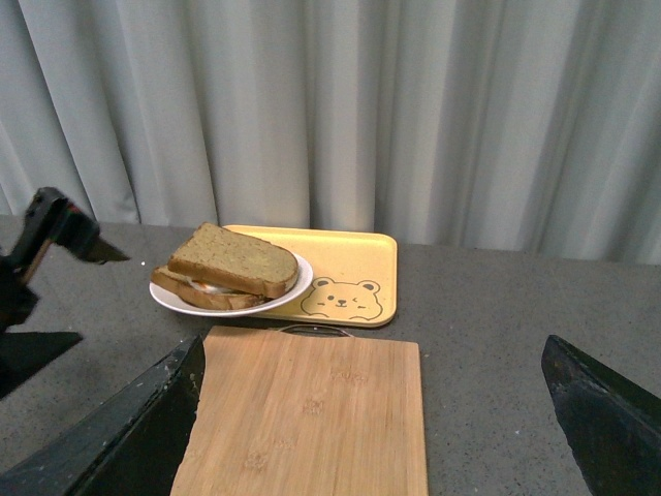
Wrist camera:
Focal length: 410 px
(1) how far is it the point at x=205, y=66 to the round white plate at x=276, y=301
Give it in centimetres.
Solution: 38.4 cm.
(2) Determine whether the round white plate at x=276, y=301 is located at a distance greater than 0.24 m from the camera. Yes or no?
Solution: Yes.
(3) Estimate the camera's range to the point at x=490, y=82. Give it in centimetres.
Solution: 59.9 cm.
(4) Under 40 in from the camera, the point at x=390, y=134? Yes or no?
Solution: Yes.
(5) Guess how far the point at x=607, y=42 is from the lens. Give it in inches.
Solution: 21.5 in.
